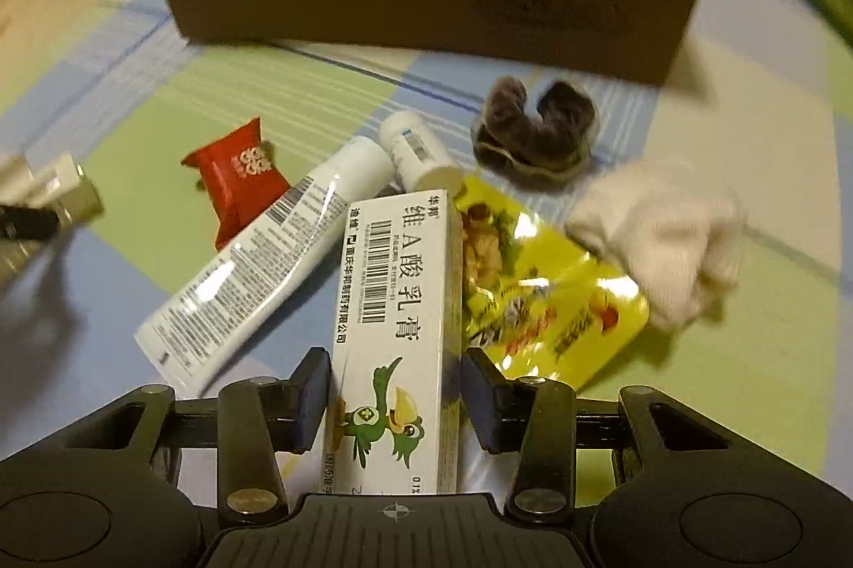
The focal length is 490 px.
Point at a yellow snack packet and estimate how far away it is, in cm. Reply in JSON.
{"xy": [547, 306], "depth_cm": 18.6}
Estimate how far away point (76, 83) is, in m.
0.309
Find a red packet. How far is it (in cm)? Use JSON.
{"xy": [239, 174], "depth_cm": 21.7}
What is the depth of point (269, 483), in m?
0.062
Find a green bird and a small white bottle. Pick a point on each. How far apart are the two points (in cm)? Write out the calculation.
Green bird: at (370, 419), depth ≈ 12.6 cm
Small white bottle: at (418, 152), depth ≈ 21.8 cm
Offset across the image ≈ 8.9 cm
Depth offset = 21.8 − 12.6 = 9.2 cm
Distance = √(offset across the image² + depth offset²) = √(8.9² + 9.2²) = 12.8 cm
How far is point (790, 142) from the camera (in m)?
0.247
